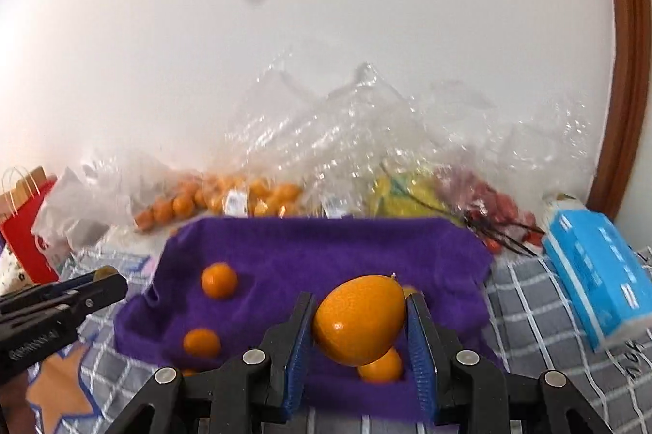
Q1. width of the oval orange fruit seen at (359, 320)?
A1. Maybe 3.0 cm.

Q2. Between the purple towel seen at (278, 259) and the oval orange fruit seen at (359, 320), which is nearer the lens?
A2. The oval orange fruit, by the look of it.

